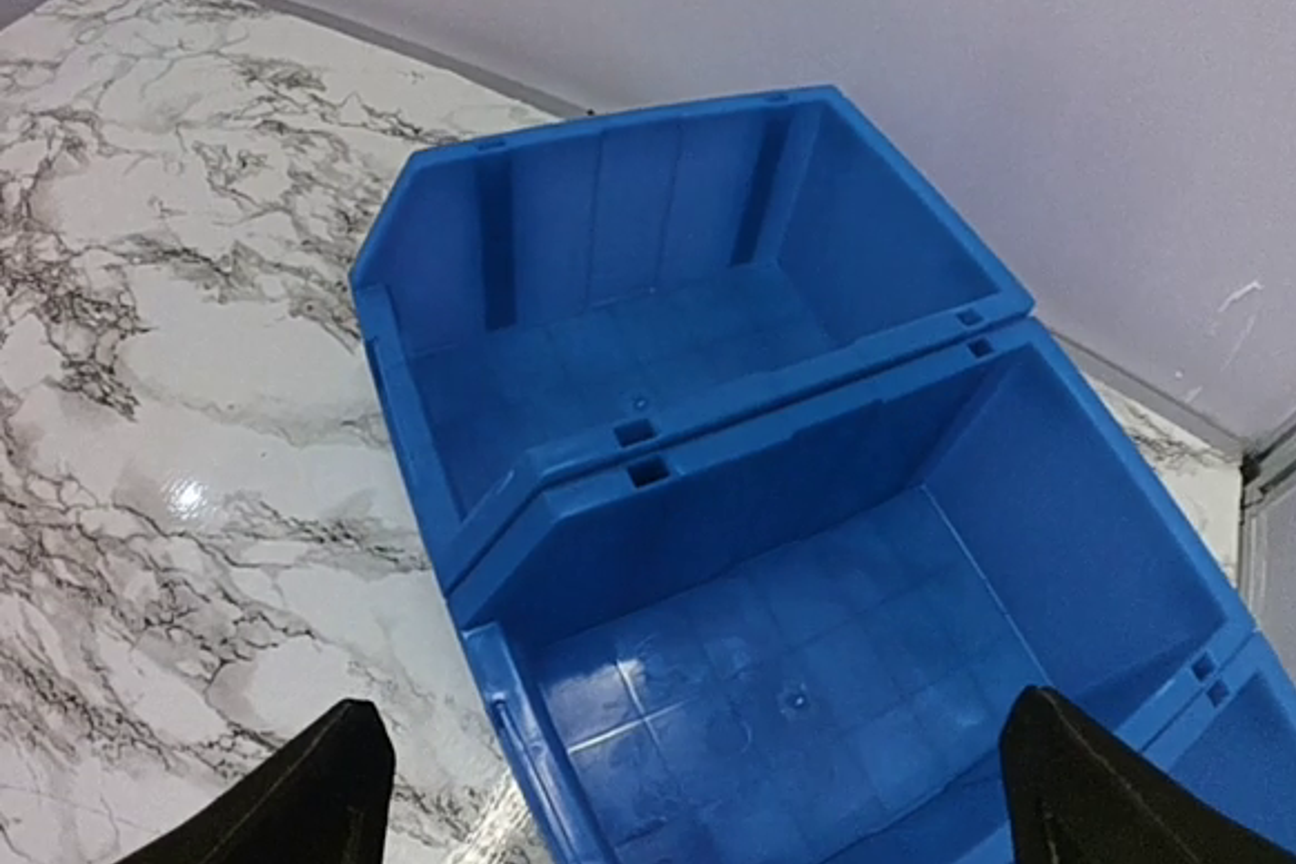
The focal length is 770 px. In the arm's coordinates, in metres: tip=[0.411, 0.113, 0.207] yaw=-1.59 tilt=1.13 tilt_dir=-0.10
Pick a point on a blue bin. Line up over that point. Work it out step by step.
Blue bin: pixel (586, 292)
Where the gripper would land: (606, 829)
Gap right in the picture ≈ -0.024 m
Gap up in the picture ≈ 0.242 m
Picture right, in the arm's axes = (cos(yaw), sin(yaw)) = (cos(-1.59), sin(-1.59)) = (-0.019, -1.000)
Picture up, in the arm's axes = (-sin(yaw), cos(yaw)) = (1.000, -0.019)
Move = gap right × picture right + gap up × picture up = -0.024 × (-0.019, -1.000) + 0.242 × (1.000, -0.019) = (0.242, 0.019) m
Goal = tip + move = (0.411, 0.113) + (0.242, 0.019) = (0.653, 0.132) m
Length of the move = √(0.242² + 0.019²) = 0.243 m
Lined up to begin with (within 0.02 m)? 0.243 ≥ 0.02, so no
